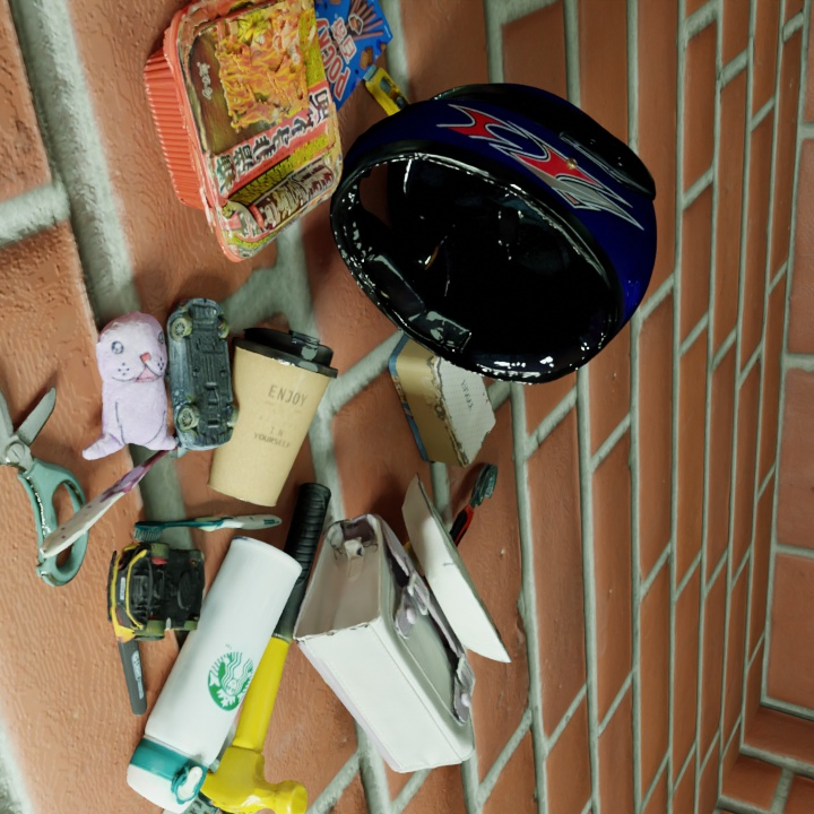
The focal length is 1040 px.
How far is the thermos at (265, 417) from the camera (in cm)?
86.2
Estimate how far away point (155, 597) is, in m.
0.78
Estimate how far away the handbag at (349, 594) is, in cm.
110.8
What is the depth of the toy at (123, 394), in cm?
75.9
